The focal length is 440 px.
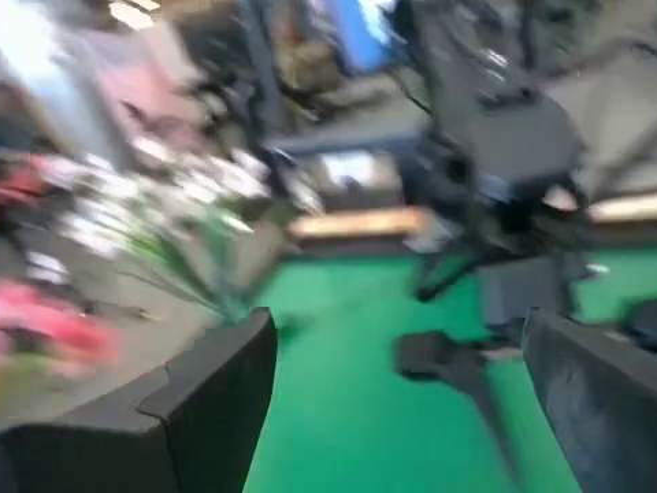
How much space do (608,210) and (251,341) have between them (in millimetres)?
786

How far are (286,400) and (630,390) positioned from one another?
1.798ft

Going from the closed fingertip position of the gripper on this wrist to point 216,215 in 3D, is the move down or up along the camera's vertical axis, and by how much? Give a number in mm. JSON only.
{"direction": "up", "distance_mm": 55}

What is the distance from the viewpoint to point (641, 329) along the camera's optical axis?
9.24 inches

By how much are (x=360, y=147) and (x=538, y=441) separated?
0.750 meters

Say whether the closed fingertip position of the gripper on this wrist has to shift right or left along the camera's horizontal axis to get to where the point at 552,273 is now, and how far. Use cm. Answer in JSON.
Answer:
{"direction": "right", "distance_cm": 10.0}

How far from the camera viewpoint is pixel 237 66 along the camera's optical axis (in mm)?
3877

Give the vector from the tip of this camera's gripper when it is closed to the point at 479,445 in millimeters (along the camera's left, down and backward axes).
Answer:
(-134, 181, -326)

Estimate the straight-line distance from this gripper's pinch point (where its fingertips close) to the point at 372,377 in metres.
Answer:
0.479

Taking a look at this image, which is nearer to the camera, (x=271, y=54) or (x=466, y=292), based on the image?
(x=466, y=292)

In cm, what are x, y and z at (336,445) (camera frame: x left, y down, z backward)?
(-0.9, 22.2, -49.1)

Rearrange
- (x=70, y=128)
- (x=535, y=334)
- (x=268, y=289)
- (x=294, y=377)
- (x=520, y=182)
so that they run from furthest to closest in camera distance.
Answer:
(x=70, y=128) → (x=268, y=289) → (x=294, y=377) → (x=520, y=182) → (x=535, y=334)

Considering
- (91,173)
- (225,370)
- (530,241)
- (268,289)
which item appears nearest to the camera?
(225,370)

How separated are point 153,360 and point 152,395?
2.414 m

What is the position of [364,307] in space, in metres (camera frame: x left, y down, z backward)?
(-0.058, 0.096, -0.694)

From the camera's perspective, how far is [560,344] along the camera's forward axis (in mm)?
86

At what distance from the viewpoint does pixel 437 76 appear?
37.7cm

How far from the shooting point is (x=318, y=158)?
3.627 feet

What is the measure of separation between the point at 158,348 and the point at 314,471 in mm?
2085

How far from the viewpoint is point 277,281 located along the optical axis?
2.770 ft

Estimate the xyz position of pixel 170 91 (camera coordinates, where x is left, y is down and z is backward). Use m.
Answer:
(1.768, -1.747, -5.130)

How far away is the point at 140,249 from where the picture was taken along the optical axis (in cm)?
51.4

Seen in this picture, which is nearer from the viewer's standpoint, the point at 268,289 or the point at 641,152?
the point at 641,152

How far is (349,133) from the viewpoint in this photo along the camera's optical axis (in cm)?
105.5

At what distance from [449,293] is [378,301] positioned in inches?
4.39

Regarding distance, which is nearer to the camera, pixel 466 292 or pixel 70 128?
pixel 466 292

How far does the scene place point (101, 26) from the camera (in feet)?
15.767
